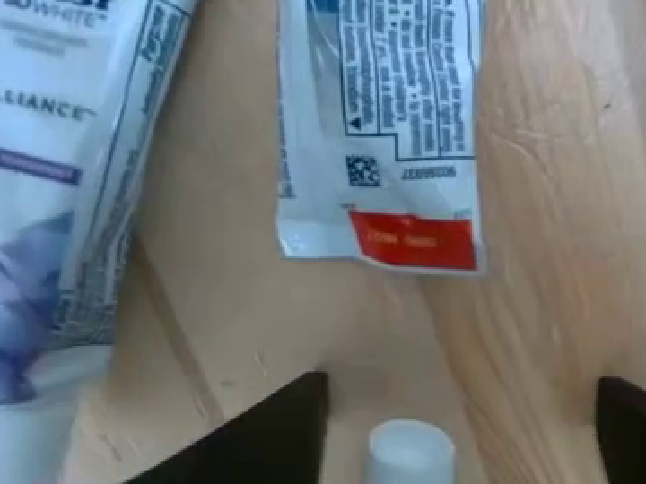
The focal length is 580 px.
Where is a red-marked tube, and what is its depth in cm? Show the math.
Pixel: (377, 121)
Edges: (281, 123), (475, 125)
Apparent span = sqrt((475 - 281)**2 + (125 - 123)**2) = 194 px
Real span ~ 2.8 cm
Depth = focal length * real span / apparent span = 580 * 2.8 / 194 = 8.4 cm
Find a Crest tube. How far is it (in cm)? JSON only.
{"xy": [58, 189], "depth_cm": 8.1}
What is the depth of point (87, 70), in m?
0.080
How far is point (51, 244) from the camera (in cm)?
8.1
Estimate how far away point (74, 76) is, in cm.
8.0
